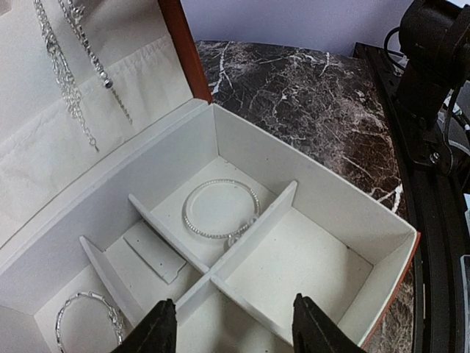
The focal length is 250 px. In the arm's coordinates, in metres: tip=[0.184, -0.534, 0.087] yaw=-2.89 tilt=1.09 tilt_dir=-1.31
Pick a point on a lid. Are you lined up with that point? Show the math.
Lid: pixel (46, 151)
Where the gripper would land if lowered vertically: (236, 325)
Error right in the image ≈ -0.115 m
Error up in the image ≈ 0.079 m
Image right, in the arm's axes = (cos(yaw), sin(yaw)) = (cos(-2.89), sin(-2.89)) = (-0.969, -0.249)
Image up, in the arm's axes = (-sin(yaw), cos(yaw)) = (0.249, -0.969)
Move = error right * image right + error up * image up = -0.115 * (-0.969, -0.249) + 0.079 * (0.249, -0.969) = (0.131, -0.048) m
Target = tip + move = (0.184, -0.534) + (0.131, -0.048) = (0.315, -0.582) m
Distance to move = sqrt(0.131^2 + (-0.048)^2) = 0.140 m
Lined up (within 0.02 m)? 0.140 >= 0.02, so no
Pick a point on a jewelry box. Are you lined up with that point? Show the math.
Jewelry box: pixel (92, 220)
Where the gripper would land if lowered vertically: (236, 325)
Error right in the image ≈ -0.097 m
Error up in the image ≈ 0.058 m
Image right, in the arm's axes = (cos(yaw), sin(yaw)) = (cos(-2.89), sin(-2.89)) = (-0.969, -0.249)
Image up, in the arm's axes = (-sin(yaw), cos(yaw)) = (0.249, -0.969)
Move = error right * image right + error up * image up = -0.097 * (-0.969, -0.249) + 0.058 * (0.249, -0.969) = (0.108, -0.032) m
Target = tip + move = (0.184, -0.534) + (0.108, -0.032) = (0.292, -0.566) m
Distance to move = sqrt(0.108^2 + (-0.032)^2) = 0.113 m
Lined up (within 0.02 m)? 0.113 >= 0.02, so no
